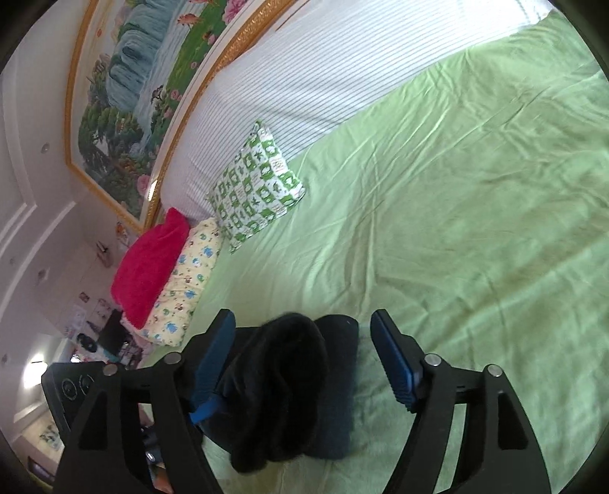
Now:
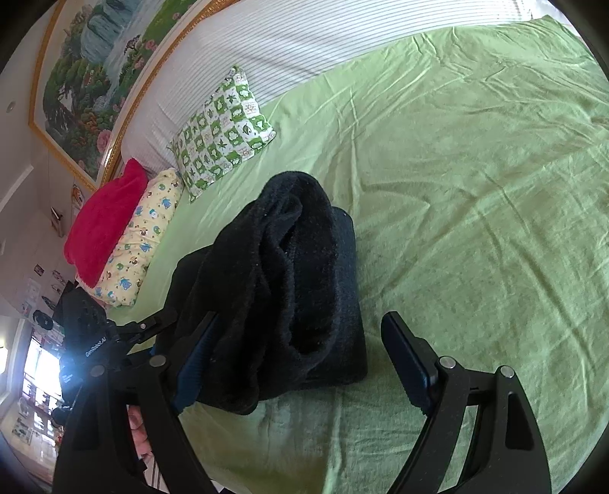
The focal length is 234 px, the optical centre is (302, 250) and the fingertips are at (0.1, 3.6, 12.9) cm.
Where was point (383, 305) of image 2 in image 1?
[370, 405]
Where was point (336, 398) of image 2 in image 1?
[327, 466]
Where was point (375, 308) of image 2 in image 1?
[364, 406]
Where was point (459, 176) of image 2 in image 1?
[461, 279]
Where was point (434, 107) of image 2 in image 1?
[451, 174]
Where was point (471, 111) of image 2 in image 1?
[488, 180]
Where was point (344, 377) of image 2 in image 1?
[332, 454]
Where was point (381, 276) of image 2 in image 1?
[374, 379]
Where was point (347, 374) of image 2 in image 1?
[335, 453]
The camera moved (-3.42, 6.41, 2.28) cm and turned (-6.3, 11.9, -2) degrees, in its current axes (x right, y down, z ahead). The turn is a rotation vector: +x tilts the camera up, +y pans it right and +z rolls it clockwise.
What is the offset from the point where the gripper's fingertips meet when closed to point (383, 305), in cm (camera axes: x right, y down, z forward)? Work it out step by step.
Match in image 1: (370, 405)
Lens distortion: too large to triangulate
Depth ≈ 13.5 cm
Right of the camera ≈ 4.9 cm
Down from the camera ≈ 3.4 cm
From the fingertips = (right, down, depth) - fingertips = (4.9, 3.4, 13.5) - (0.1, 3.6, 12.9) = (4.8, -0.2, 0.6) cm
Between the fingers? maybe
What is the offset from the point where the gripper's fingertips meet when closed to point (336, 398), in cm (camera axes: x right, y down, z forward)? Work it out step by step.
Match in image 1: (327, 466)
Lens distortion: significant, but it mostly cancels in the depth
With the camera's turn undone = (327, 466) rotated by (6.3, -11.9, 2) degrees = (272, 423)
Parallax in x = 272 - 336 = -64 px
Pixels from centre = 272 - 302 = -30 px
Depth = (focal length · move right - pixels from centre · move ahead) / parallax = (234 · (-3.42) - (-30) · 2.28) / (-64) = (-800.28 - (-68.4)) / (-64) = -731.88 / (-64) = 11.4 cm
Right of the camera ≈ 2.0 cm
Down from the camera ≈ 8.5 cm
From the fingertips = (right, down, depth) - fingertips = (2.0, 8.5, 11.4) - (0.1, 3.6, 12.9) = (1.9, 4.9, -1.5) cm
Between the fingers? no
